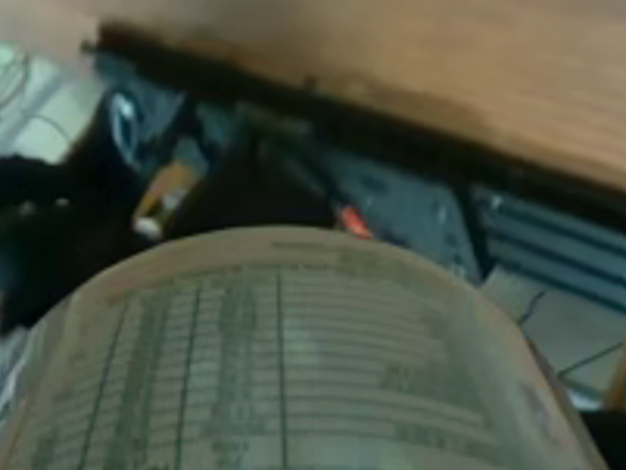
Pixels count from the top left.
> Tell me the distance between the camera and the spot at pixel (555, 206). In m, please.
0.381 m
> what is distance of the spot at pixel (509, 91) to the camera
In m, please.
0.370 m
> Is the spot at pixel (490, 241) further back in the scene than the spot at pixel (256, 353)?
yes
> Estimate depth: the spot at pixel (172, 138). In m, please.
0.504 m
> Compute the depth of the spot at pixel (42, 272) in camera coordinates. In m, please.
0.398 m
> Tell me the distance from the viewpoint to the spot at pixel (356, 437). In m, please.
0.074 m
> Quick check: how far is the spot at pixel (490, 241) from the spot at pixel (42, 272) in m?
0.184 m
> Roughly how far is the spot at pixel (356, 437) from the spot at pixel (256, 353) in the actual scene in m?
0.013 m
